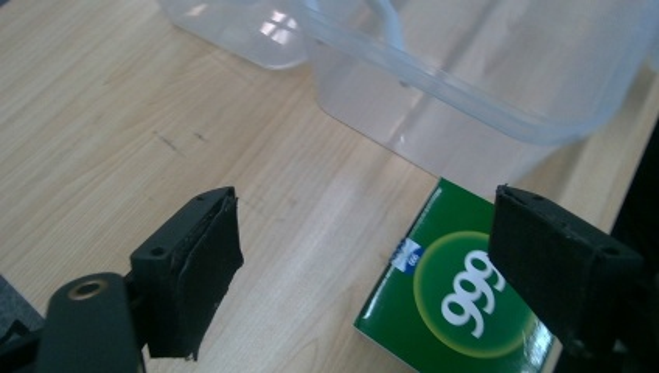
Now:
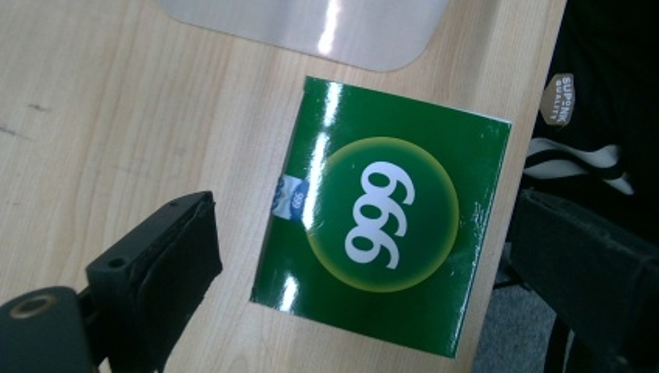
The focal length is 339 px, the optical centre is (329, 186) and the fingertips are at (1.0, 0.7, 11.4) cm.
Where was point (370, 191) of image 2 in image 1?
[470, 270]
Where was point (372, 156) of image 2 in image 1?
[477, 245]
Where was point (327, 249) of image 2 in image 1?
[426, 303]
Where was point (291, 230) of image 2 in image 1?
[402, 280]
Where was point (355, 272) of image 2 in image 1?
[444, 329]
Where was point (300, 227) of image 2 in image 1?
[410, 280]
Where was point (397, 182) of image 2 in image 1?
[492, 270]
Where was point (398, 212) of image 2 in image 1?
[489, 293]
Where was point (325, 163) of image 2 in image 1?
[440, 239]
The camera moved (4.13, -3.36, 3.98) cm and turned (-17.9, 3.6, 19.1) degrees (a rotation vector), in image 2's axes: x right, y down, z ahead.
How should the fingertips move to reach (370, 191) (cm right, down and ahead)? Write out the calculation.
In image 1: (470, 270)
Lens distortion: small
Without the rotation = (470, 270) rotated by (17.9, -3.6, -19.1) degrees = (447, 118)
Disparity in x = 447 - 370 = 77 px
Pixels from centre = 447 - 329 = 118 px
Depth = (focal length * move right - pixels from centre * move ahead) / disparity = (339 * 4.13 - 118 * 3.98) / 77 = (1400.07 - 469.64) / 77 = 930.43 / 77 = 12.1 cm
Right of the camera = (x - centre x) * depth / focal length = (370 - 329) * 12.1 / 339 = 1.5 cm
Down from the camera = (y - centre y) * depth / focal length = (191 - 186) * 12.1 / 339 = 0.2 cm
Offset = (right, down, depth) - fingertips = (1.5, 0.2, 12.1) - (1.0, 0.7, 11.4) = (0.5, -0.5, 0.7) cm
Between the fingers? maybe
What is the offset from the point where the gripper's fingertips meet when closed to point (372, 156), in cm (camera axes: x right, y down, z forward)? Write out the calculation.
In image 1: (477, 245)
Lens distortion: small
Without the rotation = (477, 245) rotated by (17.9, -3.6, -19.1) degrees = (448, 92)
Disparity in x = 448 - 372 = 76 px
Pixels from centre = 448 - 329 = 119 px
Depth = (focal length * move right - pixels from centre * move ahead) / disparity = (339 * 4.13 - 119 * 3.98) / 76 = (1400.07 - 473.62) / 76 = 926.45 / 76 = 12.2 cm
Right of the camera = (x - centre x) * depth / focal length = (372 - 329) * 12.2 / 339 = 1.5 cm
Down from the camera = (y - centre y) * depth / focal length = (156 - 186) * 12.2 / 339 = -1.1 cm
Offset = (right, down, depth) - fingertips = (1.5, -1.1, 12.2) - (1.0, 0.7, 11.4) = (0.5, -1.8, 0.8) cm
Between the fingers? maybe
